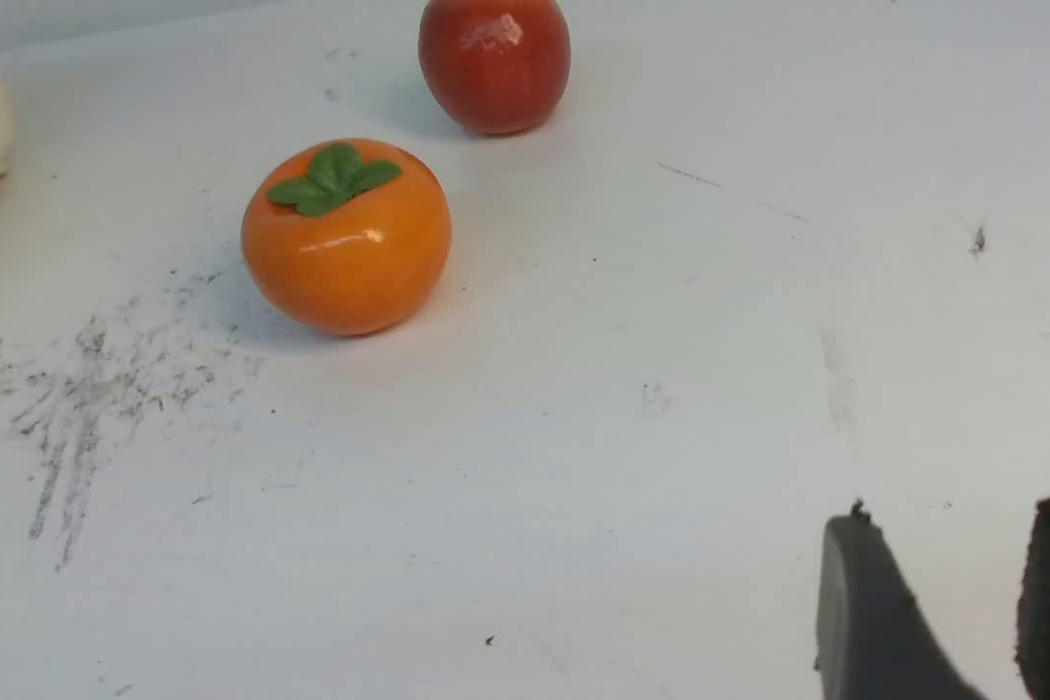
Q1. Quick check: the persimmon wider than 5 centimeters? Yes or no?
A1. Yes.

